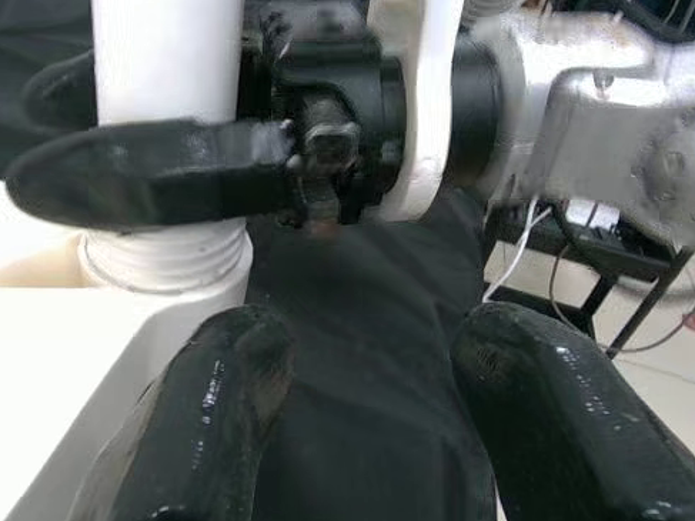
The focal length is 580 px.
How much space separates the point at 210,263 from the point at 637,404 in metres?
0.133

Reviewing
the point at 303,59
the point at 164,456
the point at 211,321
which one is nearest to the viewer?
the point at 164,456

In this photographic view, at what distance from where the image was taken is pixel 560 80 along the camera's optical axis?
0.543 feet

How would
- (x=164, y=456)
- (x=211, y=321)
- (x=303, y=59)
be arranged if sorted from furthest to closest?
(x=303, y=59)
(x=211, y=321)
(x=164, y=456)

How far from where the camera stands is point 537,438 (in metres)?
0.071

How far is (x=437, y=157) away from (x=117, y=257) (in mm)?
94

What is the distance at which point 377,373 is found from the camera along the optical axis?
0.206 m

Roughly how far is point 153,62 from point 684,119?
5.62 inches

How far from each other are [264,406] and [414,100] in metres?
0.093

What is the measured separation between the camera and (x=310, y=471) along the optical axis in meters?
0.171

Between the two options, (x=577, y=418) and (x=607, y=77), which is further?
(x=607, y=77)

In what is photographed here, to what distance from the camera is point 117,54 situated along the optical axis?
142mm

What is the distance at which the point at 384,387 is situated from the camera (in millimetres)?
202

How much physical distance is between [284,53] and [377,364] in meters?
0.113

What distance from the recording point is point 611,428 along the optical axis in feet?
0.203

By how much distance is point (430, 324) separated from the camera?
23.2 centimetres

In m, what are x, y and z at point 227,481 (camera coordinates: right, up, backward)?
(-0.013, -0.023, -0.059)

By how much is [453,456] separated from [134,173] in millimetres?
130

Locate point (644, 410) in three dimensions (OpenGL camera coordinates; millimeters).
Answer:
(33, -17, -65)

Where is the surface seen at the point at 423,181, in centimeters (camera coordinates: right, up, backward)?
(2.0, 2.1, -15.7)

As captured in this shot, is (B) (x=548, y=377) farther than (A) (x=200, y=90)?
No

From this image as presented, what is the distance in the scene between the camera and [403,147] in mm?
156

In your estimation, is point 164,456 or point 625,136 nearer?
point 164,456
